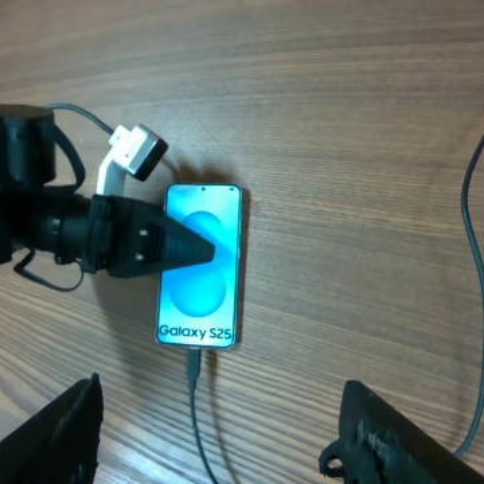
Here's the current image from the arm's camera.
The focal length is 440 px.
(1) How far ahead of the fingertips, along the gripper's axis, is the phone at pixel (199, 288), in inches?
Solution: 10.3 in
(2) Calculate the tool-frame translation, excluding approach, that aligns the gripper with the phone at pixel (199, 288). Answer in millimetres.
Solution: Left: 20 mm and down: 127 mm
